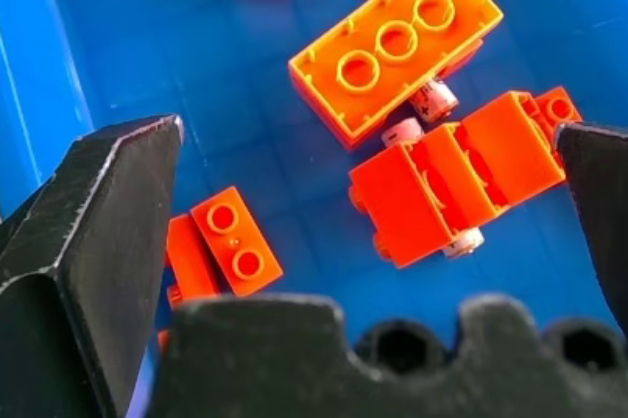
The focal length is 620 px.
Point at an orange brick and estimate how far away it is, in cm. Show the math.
Pixel: (229, 230)
Opposite edges: (214, 255), (259, 230)
Apparent span = sqrt((259 - 214)^2 + (255 - 230)^2) = 51 px
Real span ≈ 1.5 cm
Distance = focal length * real span / apparent span = 620 * 1.5 / 51 = 18.2 cm
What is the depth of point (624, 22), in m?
0.22
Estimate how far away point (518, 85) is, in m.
0.22
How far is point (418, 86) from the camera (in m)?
0.18
